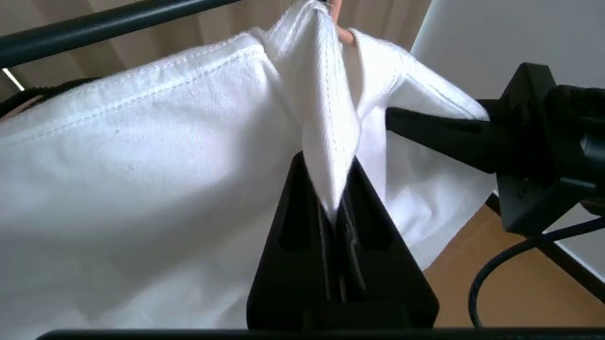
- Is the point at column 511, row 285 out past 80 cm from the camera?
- Yes
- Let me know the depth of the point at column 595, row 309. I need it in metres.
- 1.262 m
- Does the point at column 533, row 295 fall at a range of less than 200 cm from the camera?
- Yes
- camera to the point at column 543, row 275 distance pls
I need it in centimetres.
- 134.3 cm
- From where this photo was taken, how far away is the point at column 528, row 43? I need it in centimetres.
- 103.3 cm
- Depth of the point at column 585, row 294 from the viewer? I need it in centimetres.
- 129.7 cm
